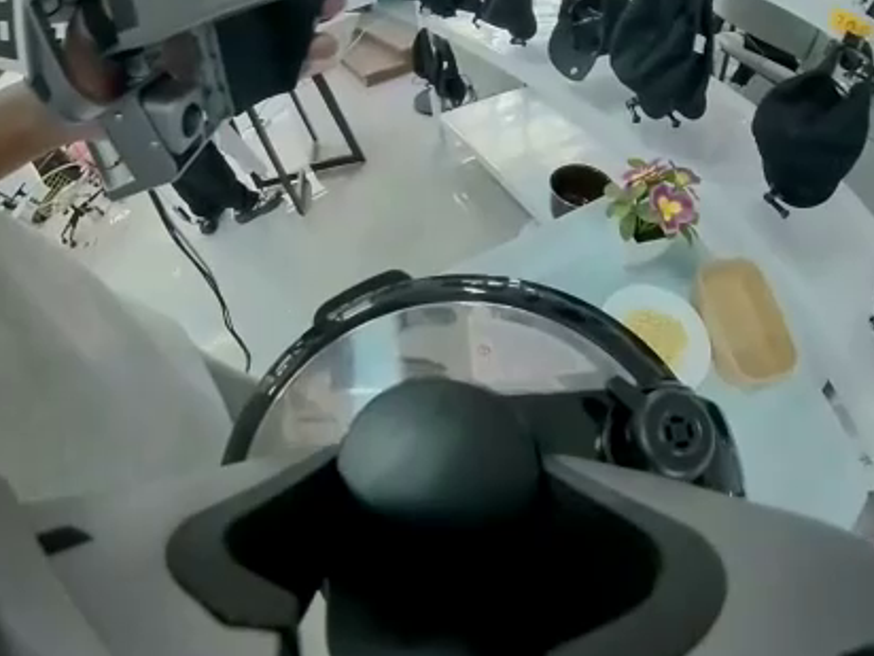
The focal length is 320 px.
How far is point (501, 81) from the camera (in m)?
1.65
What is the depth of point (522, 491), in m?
0.07
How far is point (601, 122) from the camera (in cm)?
63.3
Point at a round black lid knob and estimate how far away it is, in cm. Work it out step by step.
Pixel: (431, 440)
Edges: (439, 378), (439, 523)
Apparent size = 523 − 378 = 145 px
Real size ≈ 3.6 cm
Depth = focal length × real size ÷ apparent size = 320 × 3.6 ÷ 145 = 7.9 cm
